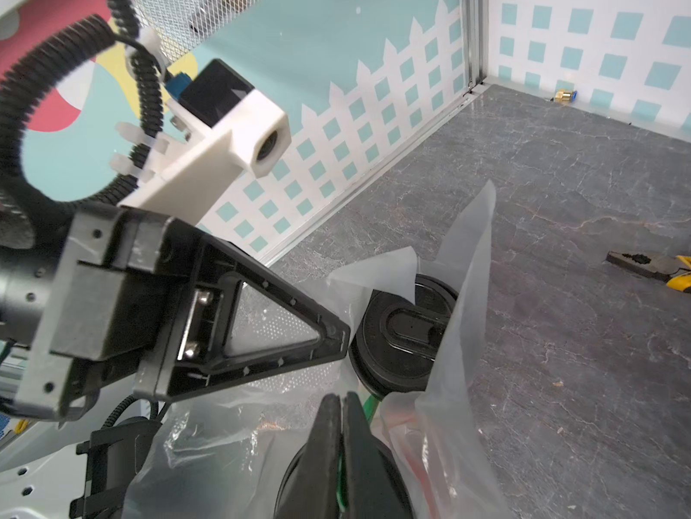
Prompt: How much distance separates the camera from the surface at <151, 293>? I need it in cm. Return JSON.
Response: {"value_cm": 10.9}

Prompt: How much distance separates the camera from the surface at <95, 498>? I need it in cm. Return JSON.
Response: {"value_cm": 25.6}

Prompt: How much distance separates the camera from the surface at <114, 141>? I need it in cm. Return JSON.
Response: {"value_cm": 38.3}

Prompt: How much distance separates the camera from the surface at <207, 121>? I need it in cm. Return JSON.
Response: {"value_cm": 13.6}

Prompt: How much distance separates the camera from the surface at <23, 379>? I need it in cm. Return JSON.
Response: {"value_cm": 8.9}

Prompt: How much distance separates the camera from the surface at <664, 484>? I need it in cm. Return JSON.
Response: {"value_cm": 24.5}

